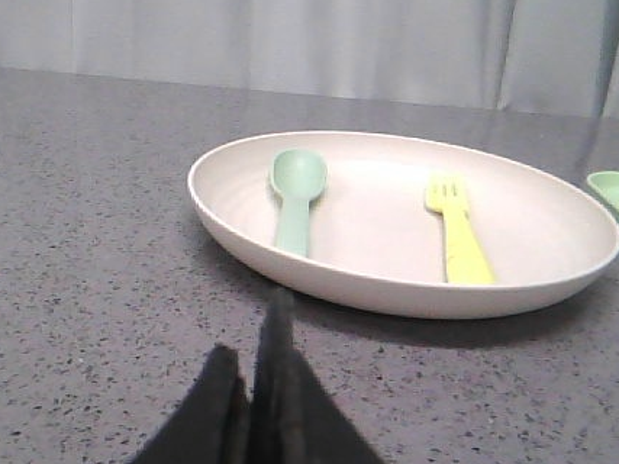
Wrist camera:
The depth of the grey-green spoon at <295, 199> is 42 cm.
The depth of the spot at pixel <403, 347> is 30 cm.
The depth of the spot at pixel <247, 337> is 30 cm.
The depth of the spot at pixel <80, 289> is 32 cm.
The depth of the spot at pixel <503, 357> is 30 cm.
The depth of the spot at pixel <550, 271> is 37 cm.
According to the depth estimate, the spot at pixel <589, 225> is 40 cm from the camera.
